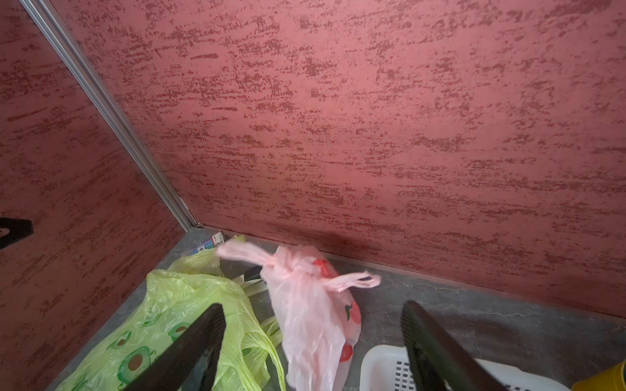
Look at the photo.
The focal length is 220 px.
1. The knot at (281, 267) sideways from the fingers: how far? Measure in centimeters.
Roughly 4.8 cm to the left.
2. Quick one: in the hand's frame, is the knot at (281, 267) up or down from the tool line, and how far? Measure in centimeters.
You'd move 17.9 cm down.
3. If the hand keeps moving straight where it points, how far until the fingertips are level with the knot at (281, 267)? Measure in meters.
0.208 m from the fingertips.
